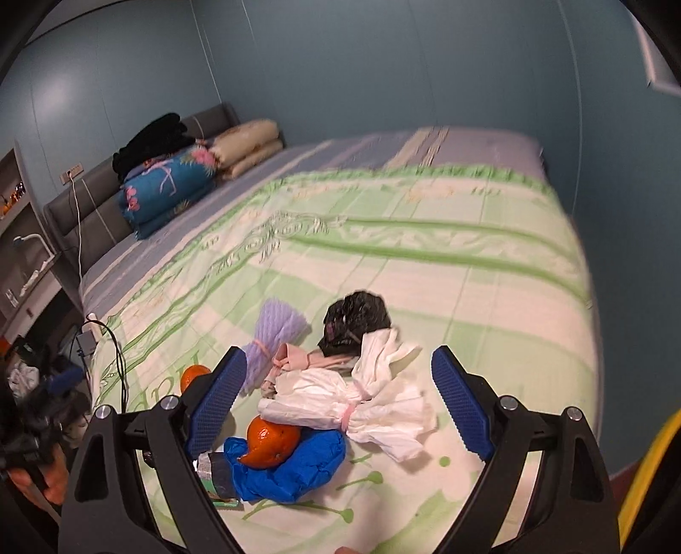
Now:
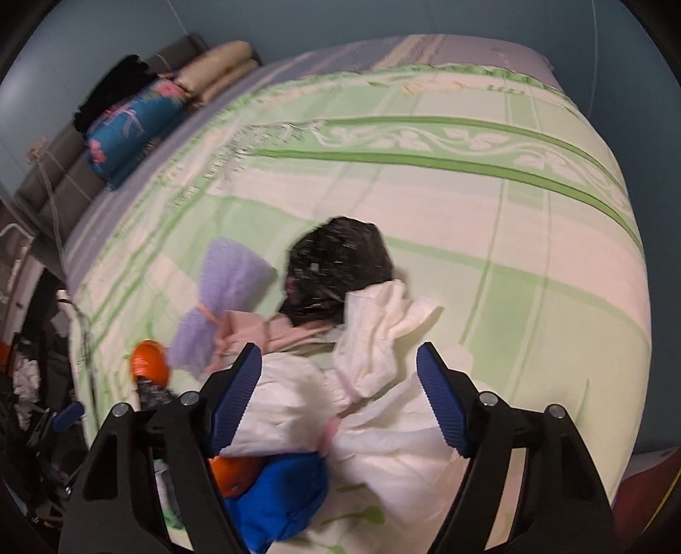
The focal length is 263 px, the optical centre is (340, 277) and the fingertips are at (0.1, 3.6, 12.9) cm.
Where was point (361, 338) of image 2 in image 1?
[370, 359]
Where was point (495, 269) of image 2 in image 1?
[456, 323]
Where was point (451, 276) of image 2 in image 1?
[427, 329]
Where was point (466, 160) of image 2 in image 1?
[445, 255]
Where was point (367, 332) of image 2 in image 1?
[374, 356]
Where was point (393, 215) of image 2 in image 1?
[392, 292]
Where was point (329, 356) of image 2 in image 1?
[349, 375]
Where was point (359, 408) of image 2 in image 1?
[367, 400]
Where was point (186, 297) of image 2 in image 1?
[234, 339]
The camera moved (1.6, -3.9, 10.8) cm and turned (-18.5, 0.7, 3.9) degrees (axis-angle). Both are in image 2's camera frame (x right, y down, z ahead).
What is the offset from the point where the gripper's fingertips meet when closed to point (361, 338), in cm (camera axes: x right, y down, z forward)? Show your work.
In image 1: (370, 359)
Lens distortion: small
Without the rotation = (370, 359) rotated by (18.5, -0.7, -3.9) degrees = (368, 270)
Disparity in y = 270 - 338 = -68 px
Pixels from centre = 270 - 277 = -7 px
Depth = (focal length * move down - pixels from centre * move ahead) / disparity = (263 * (-3.9) - (-7) * 10.8) / (-68) = (-1025.7 - (-75.6)) / (-68) = -950.1 / (-68) = 14.0 cm
Right of the camera = (x - centre x) * depth / focal length = (361 - 340) * 14.0 / 263 = 1.1 cm
Down from the camera = (y - centre y) * depth / focal length = (338 - 277) * 14.0 / 263 = 3.2 cm
Offset = (right, down, depth) - fingertips = (1.1, 3.2, 14.0) - (0.1, 3.6, 12.9) = (1.0, -0.4, 1.1) cm
Between the fingers? maybe
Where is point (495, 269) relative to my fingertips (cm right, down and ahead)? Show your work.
In image 1: (456, 323)
Lens distortion: too large to triangulate
Estimated depth: about 15.9 cm
Right of the camera: about 10.7 cm
Down from the camera: about -0.5 cm
Offset = (right, down, depth) - fingertips = (10.7, -0.5, 15.9) - (0.1, 3.6, 12.9) = (10.6, -4.1, 3.0) cm
Between the fingers? no
